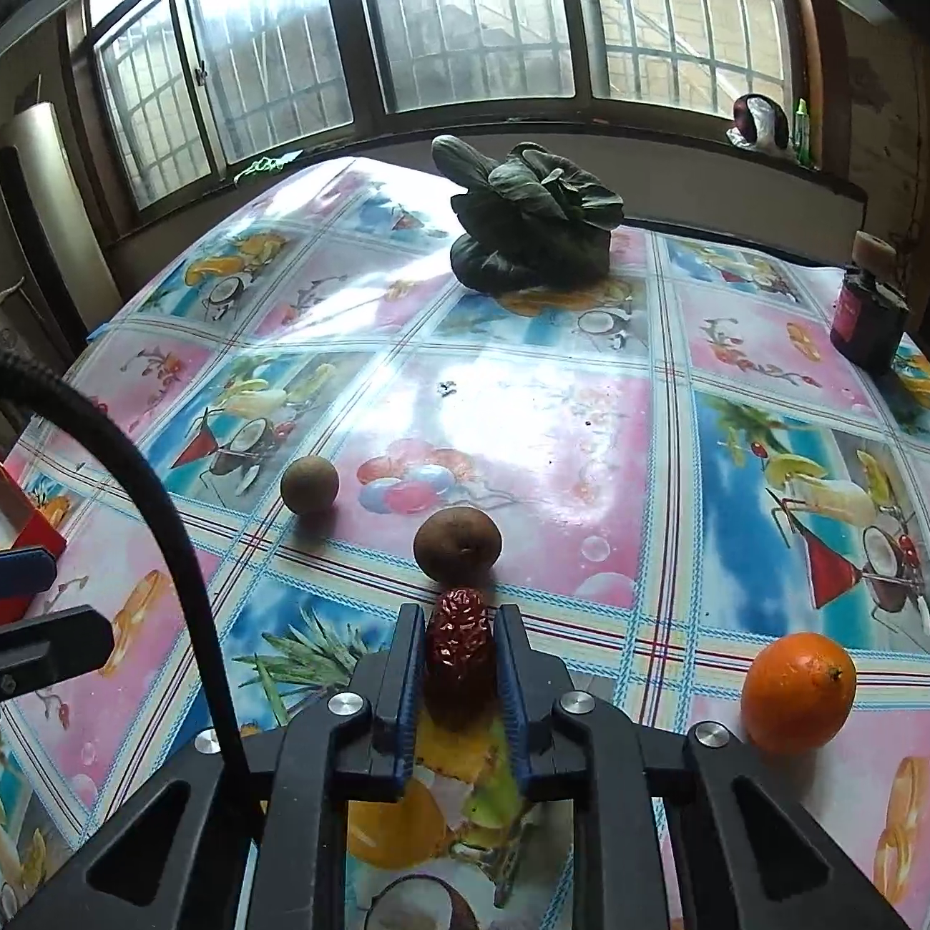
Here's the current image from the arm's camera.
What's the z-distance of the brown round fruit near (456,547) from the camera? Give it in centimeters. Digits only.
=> 12.7
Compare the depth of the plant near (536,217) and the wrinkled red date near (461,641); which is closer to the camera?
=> wrinkled red date
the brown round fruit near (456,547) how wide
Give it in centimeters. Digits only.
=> 2.4
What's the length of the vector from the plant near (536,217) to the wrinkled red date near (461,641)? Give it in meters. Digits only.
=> 0.281
